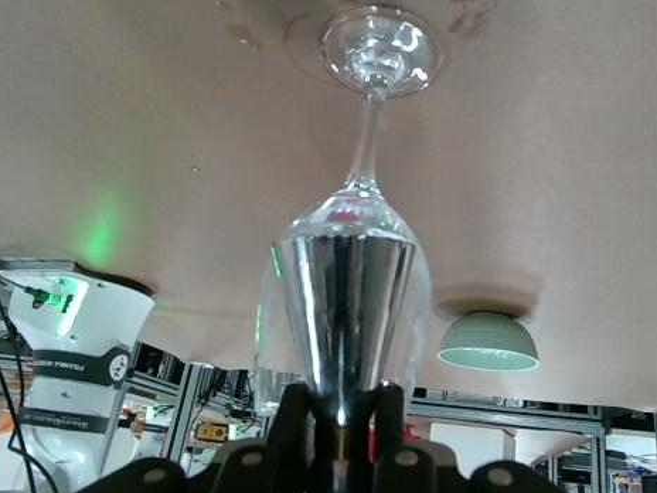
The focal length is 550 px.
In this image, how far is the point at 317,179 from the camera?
1.475ft

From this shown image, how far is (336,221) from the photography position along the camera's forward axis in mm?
216

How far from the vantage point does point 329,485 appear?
0.138 metres

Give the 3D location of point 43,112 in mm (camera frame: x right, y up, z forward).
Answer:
(-211, 100, 423)

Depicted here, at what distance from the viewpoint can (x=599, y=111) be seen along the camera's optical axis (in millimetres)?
313

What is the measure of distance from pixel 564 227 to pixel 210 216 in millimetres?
335

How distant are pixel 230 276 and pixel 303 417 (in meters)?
0.600

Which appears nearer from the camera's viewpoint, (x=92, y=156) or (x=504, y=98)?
(x=504, y=98)

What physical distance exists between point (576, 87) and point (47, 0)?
0.299 metres

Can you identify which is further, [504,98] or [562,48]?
[504,98]

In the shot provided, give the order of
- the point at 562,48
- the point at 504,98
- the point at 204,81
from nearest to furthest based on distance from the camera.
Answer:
the point at 562,48 < the point at 504,98 < the point at 204,81

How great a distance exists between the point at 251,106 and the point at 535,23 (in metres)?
0.190

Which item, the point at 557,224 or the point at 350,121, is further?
the point at 557,224

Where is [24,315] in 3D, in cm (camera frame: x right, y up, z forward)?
(-43.2, -9.8, 82.3)

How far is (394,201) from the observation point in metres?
0.466

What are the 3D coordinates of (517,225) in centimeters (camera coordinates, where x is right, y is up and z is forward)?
(16.6, 1.8, 46.9)

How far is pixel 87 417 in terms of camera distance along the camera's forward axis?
0.774m

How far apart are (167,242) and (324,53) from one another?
403mm

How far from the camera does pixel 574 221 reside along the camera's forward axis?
0.446 m

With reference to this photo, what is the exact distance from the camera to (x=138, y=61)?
34.7 centimetres

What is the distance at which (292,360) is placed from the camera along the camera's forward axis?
325 mm

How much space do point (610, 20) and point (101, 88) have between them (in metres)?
0.317

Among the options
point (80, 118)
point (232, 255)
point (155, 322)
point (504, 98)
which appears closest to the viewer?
point (504, 98)
